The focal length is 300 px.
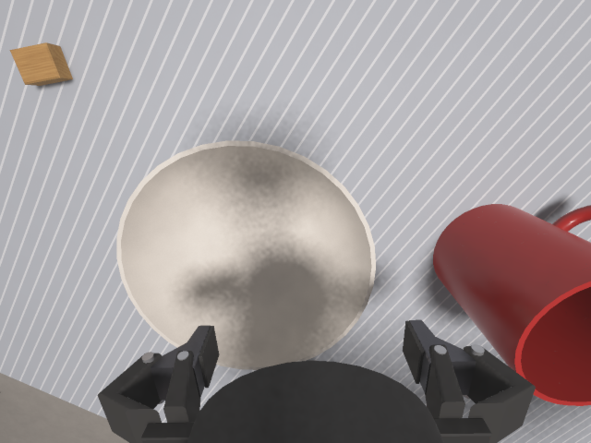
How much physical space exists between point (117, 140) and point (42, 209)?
9.1cm

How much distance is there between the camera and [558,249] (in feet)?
0.526

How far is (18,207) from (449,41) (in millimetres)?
341

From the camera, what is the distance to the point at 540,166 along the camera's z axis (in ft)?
0.719

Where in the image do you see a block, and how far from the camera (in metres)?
[42,64], 0.190 metres

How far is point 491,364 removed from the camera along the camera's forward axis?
11.6 centimetres

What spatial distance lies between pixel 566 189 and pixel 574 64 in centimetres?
8.7

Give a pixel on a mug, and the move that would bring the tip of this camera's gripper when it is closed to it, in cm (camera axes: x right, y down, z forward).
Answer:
[519,287], offset (11.1, -2.3, 0.9)

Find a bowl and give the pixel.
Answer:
[247,253]

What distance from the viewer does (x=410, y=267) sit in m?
0.251

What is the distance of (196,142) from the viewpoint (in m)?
0.219

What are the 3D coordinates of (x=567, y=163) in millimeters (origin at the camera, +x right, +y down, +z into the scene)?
(198, -42, 218)

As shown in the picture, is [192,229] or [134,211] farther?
[192,229]

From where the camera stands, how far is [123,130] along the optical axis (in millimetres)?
217

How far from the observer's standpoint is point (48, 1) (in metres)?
0.189

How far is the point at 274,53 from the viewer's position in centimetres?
19.7

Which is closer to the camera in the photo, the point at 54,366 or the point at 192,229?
the point at 192,229

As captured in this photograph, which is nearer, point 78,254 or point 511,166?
point 511,166

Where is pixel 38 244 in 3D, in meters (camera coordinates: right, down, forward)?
(-0.217, 0.019, 0.252)

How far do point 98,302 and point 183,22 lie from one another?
0.792 feet
